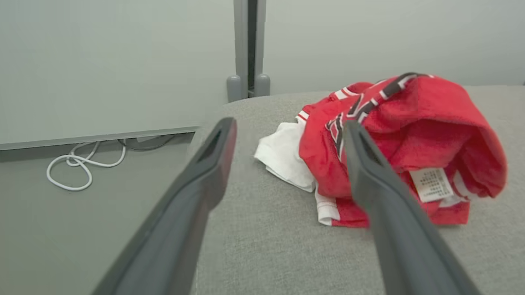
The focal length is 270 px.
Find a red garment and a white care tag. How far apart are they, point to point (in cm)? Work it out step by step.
Red garment: at (418, 114), depth ≈ 17.2 cm
White care tag: at (430, 179), depth ≈ 20.9 cm
Offset across the image ≈ 5.8 cm
Depth offset = 20.9 − 17.2 = 3.7 cm
Distance = √(offset across the image² + depth offset²) = √(5.8² + 3.7²) = 6.9 cm
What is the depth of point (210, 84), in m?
0.71
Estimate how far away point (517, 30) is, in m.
0.82
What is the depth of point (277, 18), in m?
0.65
